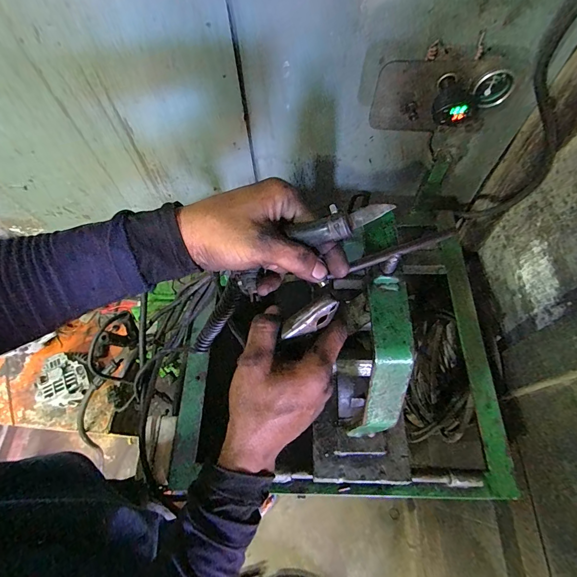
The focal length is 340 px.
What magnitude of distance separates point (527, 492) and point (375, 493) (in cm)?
33.0

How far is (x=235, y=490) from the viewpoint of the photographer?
25.7 centimetres

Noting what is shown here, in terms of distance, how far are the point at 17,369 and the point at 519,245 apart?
1.246 meters

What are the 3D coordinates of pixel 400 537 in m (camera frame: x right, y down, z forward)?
(0.374, 0.828, 1.136)

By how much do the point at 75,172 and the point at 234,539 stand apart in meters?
0.762

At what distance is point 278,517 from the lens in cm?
115.7

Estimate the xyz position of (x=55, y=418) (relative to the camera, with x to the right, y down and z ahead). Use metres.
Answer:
(-0.580, 0.324, 0.850)

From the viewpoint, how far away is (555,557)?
56.6cm

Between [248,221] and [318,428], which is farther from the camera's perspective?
[318,428]

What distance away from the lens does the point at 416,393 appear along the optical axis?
3.371ft

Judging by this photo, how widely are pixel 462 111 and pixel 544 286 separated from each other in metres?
0.377

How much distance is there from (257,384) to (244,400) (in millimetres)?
16

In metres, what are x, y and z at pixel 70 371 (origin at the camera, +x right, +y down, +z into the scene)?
(-0.534, 0.203, 0.837)

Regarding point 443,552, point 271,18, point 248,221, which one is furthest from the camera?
point 443,552

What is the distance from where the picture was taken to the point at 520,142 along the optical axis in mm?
653

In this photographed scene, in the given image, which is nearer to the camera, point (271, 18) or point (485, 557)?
point (271, 18)

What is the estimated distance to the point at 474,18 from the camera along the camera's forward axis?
459mm

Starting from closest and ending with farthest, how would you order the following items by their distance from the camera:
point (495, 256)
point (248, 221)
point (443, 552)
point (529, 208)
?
point (248, 221) < point (529, 208) < point (495, 256) < point (443, 552)

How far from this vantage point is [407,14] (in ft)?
1.510

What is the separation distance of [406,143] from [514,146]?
0.215 m

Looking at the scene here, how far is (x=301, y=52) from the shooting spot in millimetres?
511

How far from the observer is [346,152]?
2.219 feet

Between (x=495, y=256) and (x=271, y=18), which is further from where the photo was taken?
(x=495, y=256)
